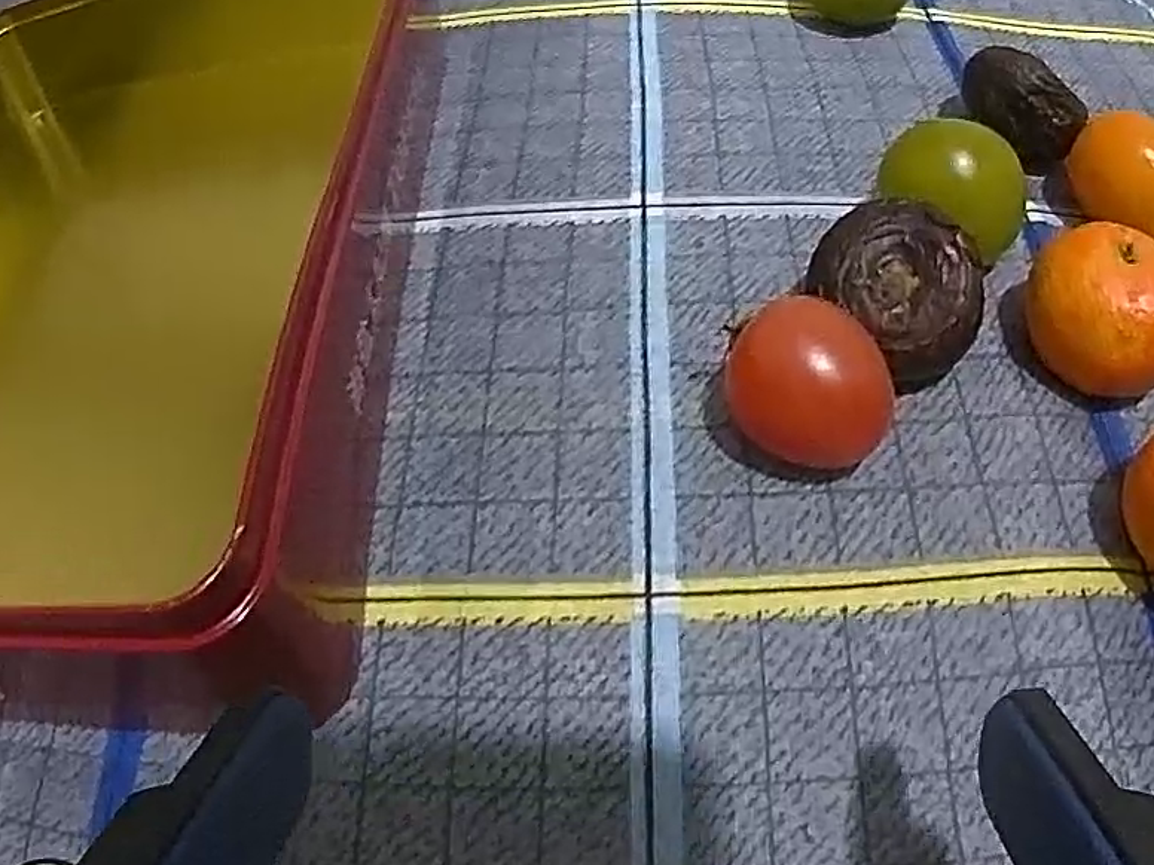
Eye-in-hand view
**Can you confirm whether the red tomato at <808, 396> is wider than 4.8 centimeters? Reply YES or NO.**
NO

**With the gripper camera fixed, should the red tomato at <808, 396> be shifted right or left to centre it horizontally?**
Left

**Relative to the photo, should the red tomato at <808, 396> be pushed down or up so it arrives at the dark wrinkled fruit at <891, 262>?**
Up

**How should the green tomato at <956, 168> be displaced, using the camera's left/right, up/down and forward/back directions, so that it sits where the red tomato at <808, 396> is? [cm] Roughly is fine.**
Left 4 centimeters, down 5 centimeters, back 3 centimeters

